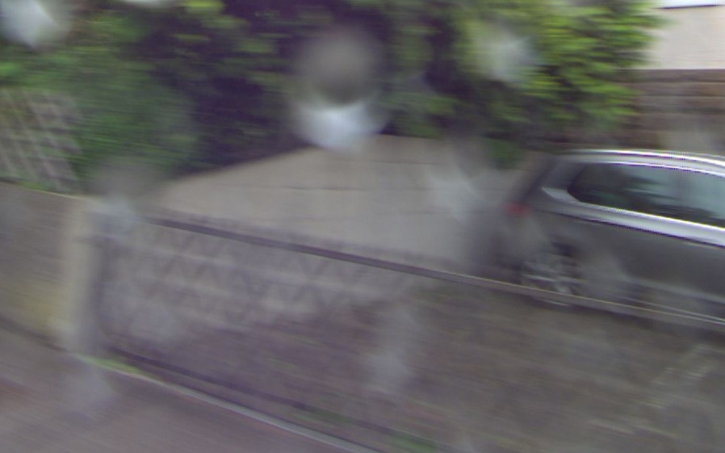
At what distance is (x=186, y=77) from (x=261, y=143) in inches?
57.5

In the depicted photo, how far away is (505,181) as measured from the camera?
32.1 ft

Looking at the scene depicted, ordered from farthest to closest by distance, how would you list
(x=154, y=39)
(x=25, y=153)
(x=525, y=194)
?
(x=525, y=194)
(x=154, y=39)
(x=25, y=153)

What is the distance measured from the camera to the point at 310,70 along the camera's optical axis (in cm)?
560

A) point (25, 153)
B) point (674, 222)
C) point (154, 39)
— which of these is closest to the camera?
point (25, 153)

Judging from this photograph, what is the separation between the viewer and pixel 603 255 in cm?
788

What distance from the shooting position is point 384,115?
7.17 meters

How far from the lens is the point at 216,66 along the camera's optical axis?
5.23 metres

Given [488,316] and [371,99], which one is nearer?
[371,99]

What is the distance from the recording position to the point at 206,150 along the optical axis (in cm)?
588

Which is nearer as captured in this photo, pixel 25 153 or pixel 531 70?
pixel 25 153

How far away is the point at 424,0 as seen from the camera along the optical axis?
5657mm

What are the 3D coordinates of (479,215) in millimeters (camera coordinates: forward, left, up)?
(9336, -1313, 142)

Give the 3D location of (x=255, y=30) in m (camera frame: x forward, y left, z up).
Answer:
(5.61, 0.77, 1.36)

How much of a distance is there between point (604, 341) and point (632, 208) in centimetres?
147

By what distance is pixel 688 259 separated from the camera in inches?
295

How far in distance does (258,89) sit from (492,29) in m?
2.67

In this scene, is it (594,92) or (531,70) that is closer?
(531,70)

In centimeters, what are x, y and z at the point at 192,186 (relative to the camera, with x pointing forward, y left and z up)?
(546, 119, 27)

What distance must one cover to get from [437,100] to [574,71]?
9.46 feet

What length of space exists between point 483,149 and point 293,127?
10.1 ft

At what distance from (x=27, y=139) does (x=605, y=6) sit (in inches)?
289

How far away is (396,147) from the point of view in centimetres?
768
